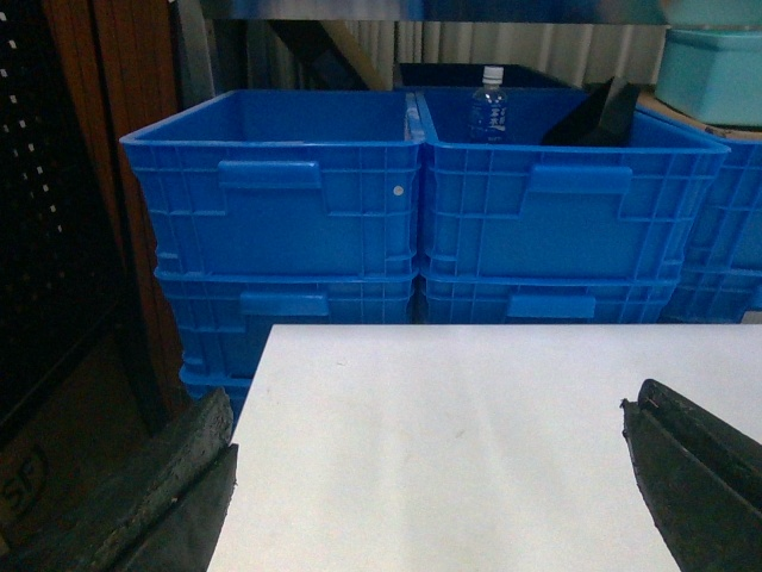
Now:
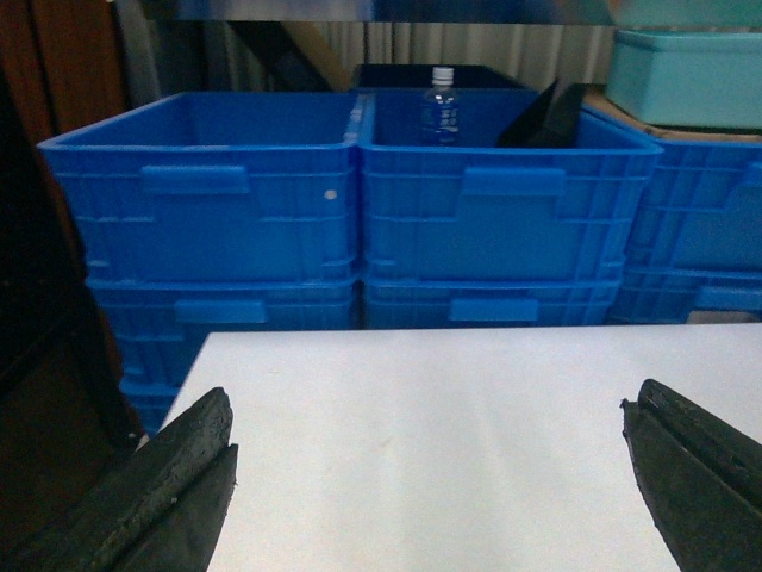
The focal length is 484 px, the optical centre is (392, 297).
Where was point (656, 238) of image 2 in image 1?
[715, 238]
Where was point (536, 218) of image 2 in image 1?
[599, 216]
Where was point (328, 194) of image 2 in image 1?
[395, 190]
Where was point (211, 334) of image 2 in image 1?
[275, 326]
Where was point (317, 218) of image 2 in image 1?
[383, 214]
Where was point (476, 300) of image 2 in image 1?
[535, 297]
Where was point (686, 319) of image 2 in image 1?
[740, 319]
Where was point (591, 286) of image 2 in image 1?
[649, 284]
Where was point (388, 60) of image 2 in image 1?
[418, 58]
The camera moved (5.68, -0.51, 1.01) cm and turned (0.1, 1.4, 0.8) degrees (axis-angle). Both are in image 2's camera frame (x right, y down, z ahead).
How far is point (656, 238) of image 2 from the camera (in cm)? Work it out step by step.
In image 1: (715, 238)
Lens distortion: small
Corrected for the turn = (715, 238) rotated by (-0.1, -1.4, -0.8) degrees = (697, 235)
Disparity in x = 697 - 656 = 41 px
Pixels from centre = 697 - 392 = 305 px
Depth = (focal length * move right - pixels from centre * move ahead) / disparity = (484 * 5.68 - 305 * 1.01) / 41 = (2749.12 - 308.05) / 41 = 2441.07 / 41 = 59.5 cm
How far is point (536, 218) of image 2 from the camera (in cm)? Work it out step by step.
In image 1: (599, 216)
Lens distortion: small
Corrected for the turn = (599, 216) rotated by (-0.1, -1.4, -0.8) degrees = (584, 215)
Disparity in x = 584 - 536 = 48 px
Pixels from centre = 584 - 392 = 192 px
Depth = (focal length * move right - pixels from centre * move ahead) / disparity = (484 * 5.68 - 192 * 1.01) / 48 = (2749.12 - 193.92) / 48 = 2555.2 / 48 = 53.2 cm
